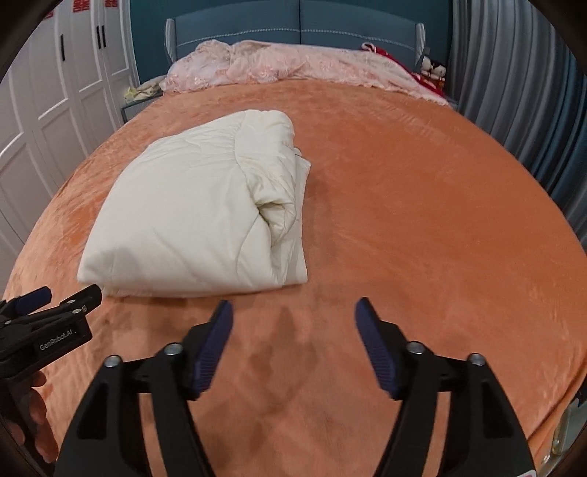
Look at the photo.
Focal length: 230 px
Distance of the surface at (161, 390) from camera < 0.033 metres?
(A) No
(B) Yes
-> (A) No
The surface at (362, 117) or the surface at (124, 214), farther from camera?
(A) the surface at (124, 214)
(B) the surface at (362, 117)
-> (B) the surface at (362, 117)
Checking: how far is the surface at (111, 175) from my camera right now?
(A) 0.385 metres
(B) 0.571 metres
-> (A) 0.385 metres
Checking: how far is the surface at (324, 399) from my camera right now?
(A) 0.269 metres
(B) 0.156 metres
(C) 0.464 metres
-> (B) 0.156 metres
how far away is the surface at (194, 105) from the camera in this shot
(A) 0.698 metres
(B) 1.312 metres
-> (A) 0.698 metres
